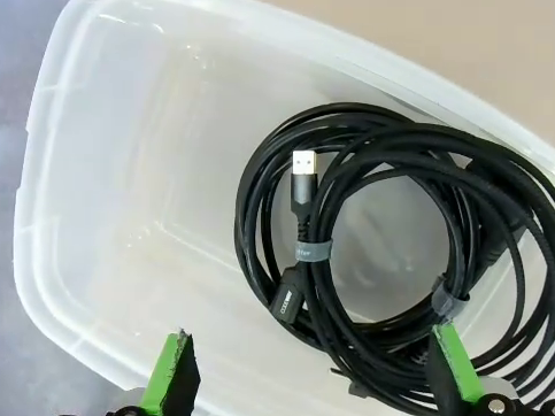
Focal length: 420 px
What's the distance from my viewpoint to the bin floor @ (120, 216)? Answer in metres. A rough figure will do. It's roughly 0.30 metres from the lens.
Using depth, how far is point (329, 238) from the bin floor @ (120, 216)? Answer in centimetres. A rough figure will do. It's about 16 centimetres.
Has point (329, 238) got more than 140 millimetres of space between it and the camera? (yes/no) Yes
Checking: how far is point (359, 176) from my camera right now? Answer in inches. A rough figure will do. It's about 8 inches away.
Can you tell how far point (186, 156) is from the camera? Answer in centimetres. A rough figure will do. Approximately 29 centimetres.
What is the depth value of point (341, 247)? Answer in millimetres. Its depth is about 282 millimetres.
